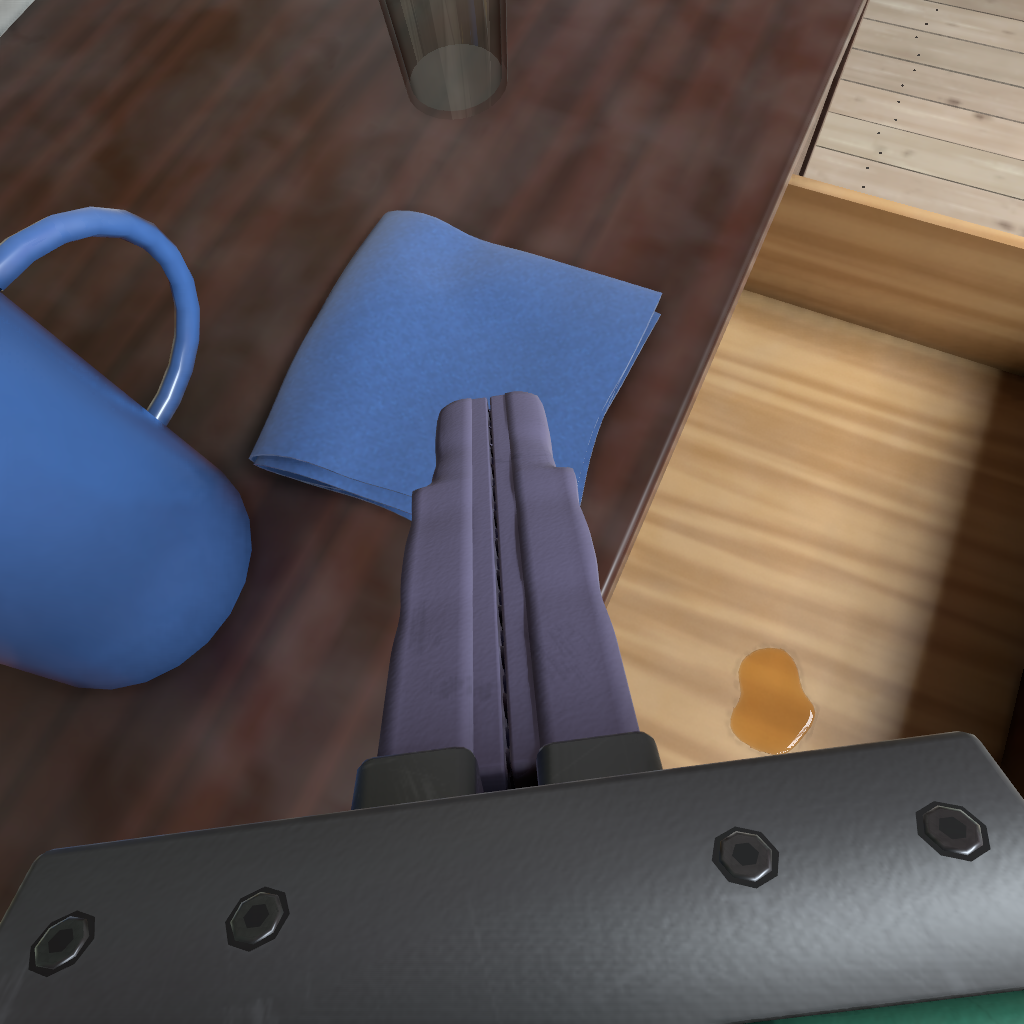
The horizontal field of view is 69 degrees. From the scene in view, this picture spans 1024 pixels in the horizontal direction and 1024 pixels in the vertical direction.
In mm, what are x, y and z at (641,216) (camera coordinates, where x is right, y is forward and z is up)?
(68, 387, 154)

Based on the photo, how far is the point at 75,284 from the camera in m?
0.399

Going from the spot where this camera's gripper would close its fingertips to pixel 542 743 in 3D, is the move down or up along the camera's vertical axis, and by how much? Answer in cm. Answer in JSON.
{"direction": "down", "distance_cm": 4.3}

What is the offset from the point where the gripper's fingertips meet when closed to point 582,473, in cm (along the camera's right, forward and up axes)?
(3.6, 16.4, -0.1)

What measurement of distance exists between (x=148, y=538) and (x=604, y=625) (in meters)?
0.219

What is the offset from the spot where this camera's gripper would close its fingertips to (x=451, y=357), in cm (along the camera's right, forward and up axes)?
(-2.5, 19.0, 5.6)

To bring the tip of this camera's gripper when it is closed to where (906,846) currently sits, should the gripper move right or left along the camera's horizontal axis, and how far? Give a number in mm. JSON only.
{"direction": "right", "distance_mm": 33}

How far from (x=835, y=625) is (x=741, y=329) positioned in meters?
0.235

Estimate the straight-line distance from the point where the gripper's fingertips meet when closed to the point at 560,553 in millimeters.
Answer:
65

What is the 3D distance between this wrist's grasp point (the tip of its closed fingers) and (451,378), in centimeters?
19.3

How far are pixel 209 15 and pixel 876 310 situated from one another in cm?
49.5

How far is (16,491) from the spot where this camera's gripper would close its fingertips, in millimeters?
140

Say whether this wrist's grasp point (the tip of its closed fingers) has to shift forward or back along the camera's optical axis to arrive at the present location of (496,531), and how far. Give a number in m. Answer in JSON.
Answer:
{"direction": "back", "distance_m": 0.047}

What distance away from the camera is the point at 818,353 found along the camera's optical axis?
0.560m

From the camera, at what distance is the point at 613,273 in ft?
1.230

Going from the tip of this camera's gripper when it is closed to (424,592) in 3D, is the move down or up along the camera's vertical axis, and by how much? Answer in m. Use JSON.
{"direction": "down", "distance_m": 0.030}

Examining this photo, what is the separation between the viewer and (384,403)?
347mm

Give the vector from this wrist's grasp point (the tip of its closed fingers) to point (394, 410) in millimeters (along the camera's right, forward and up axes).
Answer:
(-51, 180, 29)

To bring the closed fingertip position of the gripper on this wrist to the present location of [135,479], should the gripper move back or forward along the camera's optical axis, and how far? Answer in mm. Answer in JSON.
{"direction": "forward", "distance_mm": 85}

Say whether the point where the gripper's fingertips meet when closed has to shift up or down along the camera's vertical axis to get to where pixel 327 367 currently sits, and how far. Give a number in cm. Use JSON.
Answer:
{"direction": "up", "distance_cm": 4.9}
